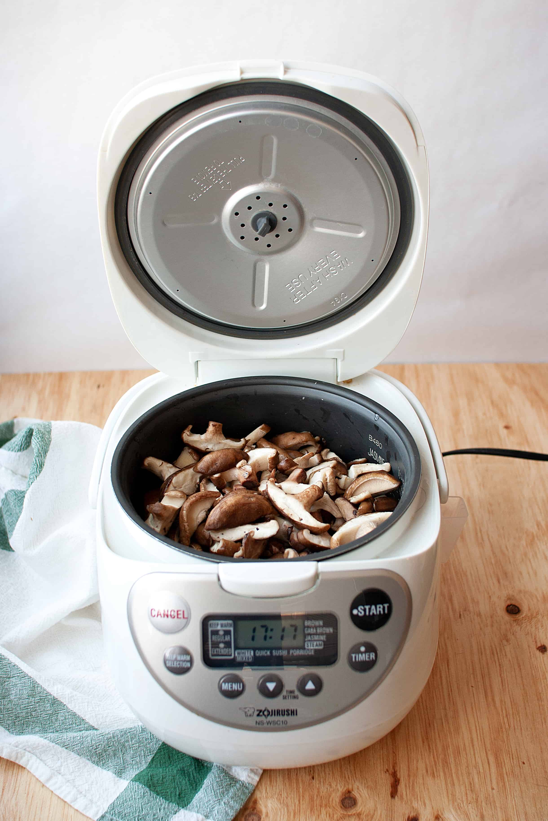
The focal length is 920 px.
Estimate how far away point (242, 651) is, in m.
0.546
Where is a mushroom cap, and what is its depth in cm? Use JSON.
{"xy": [246, 529], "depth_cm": 61.5}
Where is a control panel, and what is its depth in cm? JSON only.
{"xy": [270, 644], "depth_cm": 54.5}
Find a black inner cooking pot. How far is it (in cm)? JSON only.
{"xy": [282, 415], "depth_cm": 71.3}
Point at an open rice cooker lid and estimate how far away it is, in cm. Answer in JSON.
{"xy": [264, 216], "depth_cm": 62.9}
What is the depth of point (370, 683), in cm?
54.9
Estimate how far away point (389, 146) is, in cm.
60.7
